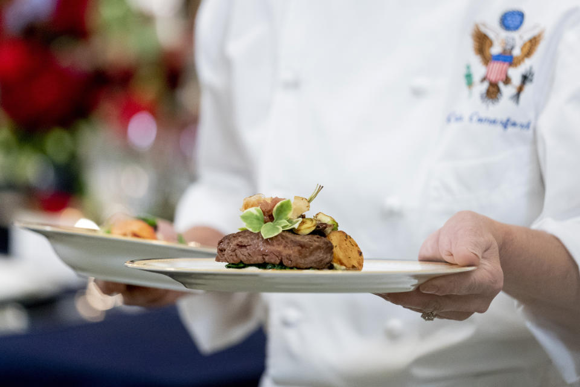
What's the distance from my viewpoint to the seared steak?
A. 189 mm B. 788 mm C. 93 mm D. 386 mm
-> B
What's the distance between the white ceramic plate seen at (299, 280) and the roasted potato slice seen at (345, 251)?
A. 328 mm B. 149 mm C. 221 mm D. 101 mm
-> D
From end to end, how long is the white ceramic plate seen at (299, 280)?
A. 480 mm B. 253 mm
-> B
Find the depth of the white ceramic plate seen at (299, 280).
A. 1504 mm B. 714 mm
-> B
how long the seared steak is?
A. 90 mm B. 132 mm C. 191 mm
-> A
